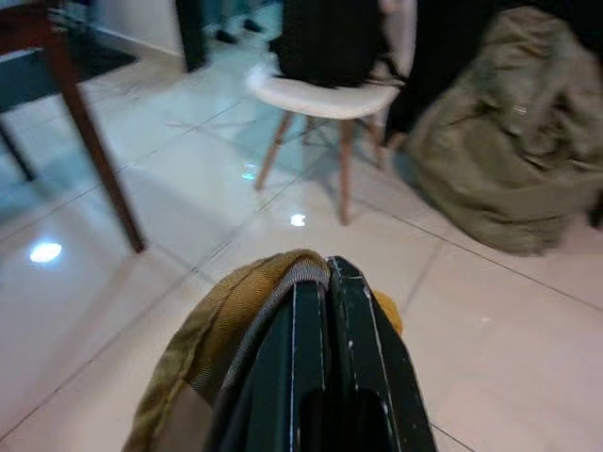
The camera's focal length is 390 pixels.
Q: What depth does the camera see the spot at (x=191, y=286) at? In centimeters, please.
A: Looks like 105.6 centimeters.
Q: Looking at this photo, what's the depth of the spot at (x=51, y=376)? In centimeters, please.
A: 88.4 centimeters from the camera.
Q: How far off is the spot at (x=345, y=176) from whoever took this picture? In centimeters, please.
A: About 118.2 centimeters.
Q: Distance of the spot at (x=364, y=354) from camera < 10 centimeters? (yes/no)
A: Yes
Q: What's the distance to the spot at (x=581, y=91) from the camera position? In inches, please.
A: 38.8 inches or so.
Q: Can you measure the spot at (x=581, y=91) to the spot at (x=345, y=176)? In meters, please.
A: Best guess: 0.661 meters.
